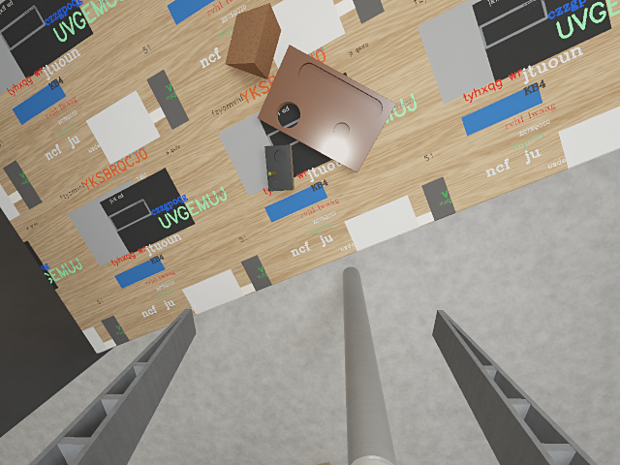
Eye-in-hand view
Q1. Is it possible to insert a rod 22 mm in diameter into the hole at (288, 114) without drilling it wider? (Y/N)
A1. Y

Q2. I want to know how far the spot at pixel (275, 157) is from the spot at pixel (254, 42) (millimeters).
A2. approx. 134 mm

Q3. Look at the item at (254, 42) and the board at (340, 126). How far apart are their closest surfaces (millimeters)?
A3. approx. 12 mm

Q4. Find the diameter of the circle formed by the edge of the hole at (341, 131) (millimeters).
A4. approx. 22 mm

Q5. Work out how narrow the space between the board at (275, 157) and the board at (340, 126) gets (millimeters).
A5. approx. 10 mm

